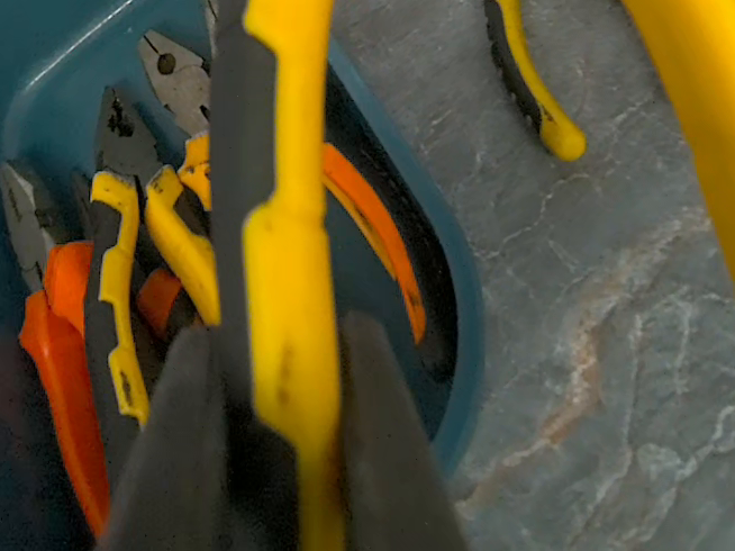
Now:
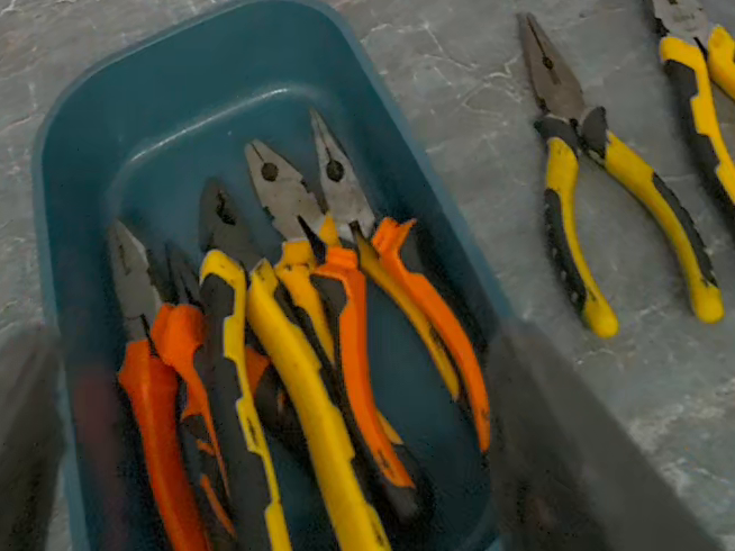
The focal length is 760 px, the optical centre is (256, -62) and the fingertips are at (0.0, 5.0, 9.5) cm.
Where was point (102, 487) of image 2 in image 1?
[15, 467]
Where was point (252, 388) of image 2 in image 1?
[141, 328]
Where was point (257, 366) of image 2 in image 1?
[167, 291]
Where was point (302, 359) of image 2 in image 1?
[207, 276]
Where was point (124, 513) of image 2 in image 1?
[37, 491]
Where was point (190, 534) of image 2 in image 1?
[102, 500]
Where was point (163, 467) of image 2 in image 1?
[72, 429]
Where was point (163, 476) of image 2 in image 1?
[72, 439]
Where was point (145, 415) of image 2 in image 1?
[50, 376]
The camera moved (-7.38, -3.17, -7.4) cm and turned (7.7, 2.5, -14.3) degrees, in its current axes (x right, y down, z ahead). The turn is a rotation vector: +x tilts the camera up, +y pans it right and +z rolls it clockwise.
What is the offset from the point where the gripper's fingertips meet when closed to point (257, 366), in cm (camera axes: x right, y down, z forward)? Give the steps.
Same point in image 1: (167, 291)
Lens distortion: small
Corrected for the turn = (167, 291) rotated by (-7.7, -2.5, 14.3) degrees = (20, 386)
Parallax in x = 20 - 257 = -237 px
Pixels from centre = 20 - 256 = -236 px
Depth = (focal length * move right - pixels from centre * move ahead) / parallax = (760 * (-7.38) - (-236) * (-7.4)) / (-237) = (-5608.8 - 1746.4) / (-237) = -7355.2 / (-237) = 31.0 cm
Right of the camera: about 0.0 cm
Down from the camera: about 16.3 cm
Offset = (right, down, depth) - fingertips = (0.0, 16.3, 31.0) - (0.0, 5.0, 9.5) = (0.0, 11.3, 21.5) cm
Would the fingertips close on that exact spot? no
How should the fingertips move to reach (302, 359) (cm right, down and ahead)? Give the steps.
Same point in image 1: (207, 276)
Lens distortion: small
Corrected for the turn = (207, 276) rotated by (-7.7, -2.5, 14.3) degrees = (67, 379)
Parallax in x = 67 - 302 = -235 px
Pixels from centre = 67 - 256 = -189 px
Depth = (focal length * move right - pixels from centre * move ahead) / parallax = (760 * (-7.38) - (-189) * (-7.4)) / (-235) = (-5608.8 - 1398.6) / (-235) = -7007.4 / (-235) = 29.8 cm
Right of the camera: about 1.8 cm
Down from the camera: about 15.5 cm
Offset = (right, down, depth) - fingertips = (1.8, 15.5, 29.8) - (0.0, 5.0, 9.5) = (1.8, 10.5, 20.3) cm
Would the fingertips close on that exact spot? no
